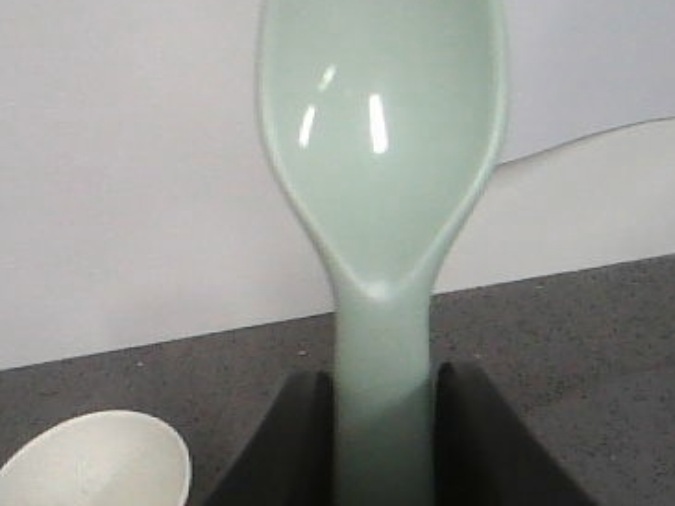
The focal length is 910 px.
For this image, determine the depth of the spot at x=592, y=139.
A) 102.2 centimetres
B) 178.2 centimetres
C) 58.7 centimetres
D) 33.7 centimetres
C)
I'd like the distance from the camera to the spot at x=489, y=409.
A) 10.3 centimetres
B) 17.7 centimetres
A)
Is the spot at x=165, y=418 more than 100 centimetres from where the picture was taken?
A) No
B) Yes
A)
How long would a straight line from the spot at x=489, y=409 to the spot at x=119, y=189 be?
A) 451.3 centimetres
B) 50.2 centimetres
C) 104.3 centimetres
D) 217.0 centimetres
B)
